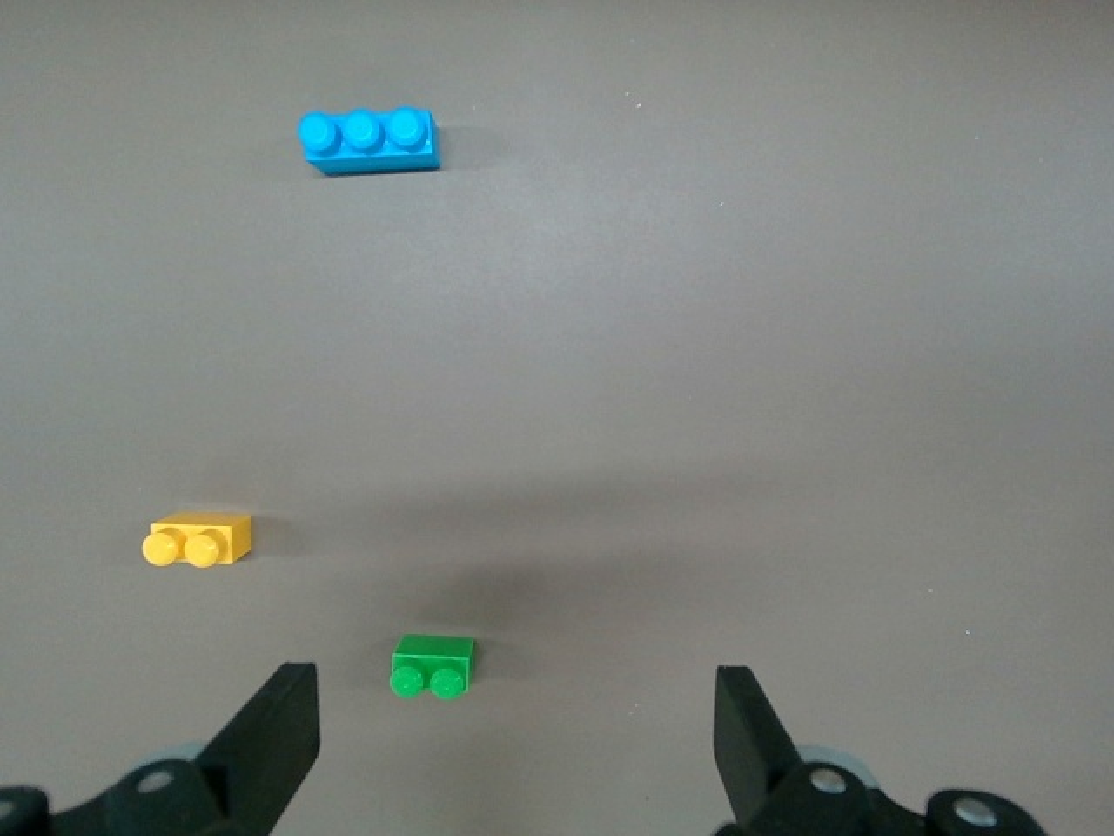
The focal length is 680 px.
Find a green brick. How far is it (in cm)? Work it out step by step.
Pixel: (427, 662)
Opposite edges: (391, 665), (473, 670)
Apparent size = sqrt((473 - 391)^2 + (670 - 665)^2) = 82 px
Physical size: about 6.5 cm
Depth = focal length * physical size / apparent size = 680 * 6.5 / 82 = 53.9 cm
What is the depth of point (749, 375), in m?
0.562
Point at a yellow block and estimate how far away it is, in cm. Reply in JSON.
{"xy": [206, 540], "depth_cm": 51.6}
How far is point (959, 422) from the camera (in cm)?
57.2
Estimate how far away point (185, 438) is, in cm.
55.5
